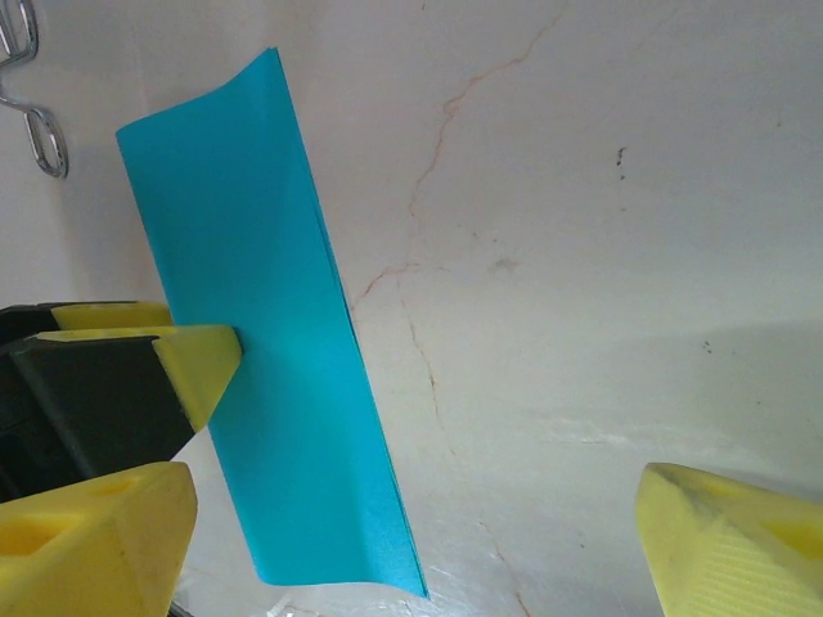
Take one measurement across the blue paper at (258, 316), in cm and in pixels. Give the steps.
Real size ≈ 21.0 cm
Endpoints: (198, 98), (332, 581)
Apparent size = √((332 - 198)² + (581 - 98)²) = 501 px
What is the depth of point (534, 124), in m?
0.109
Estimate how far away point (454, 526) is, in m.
0.163
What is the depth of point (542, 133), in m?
0.108
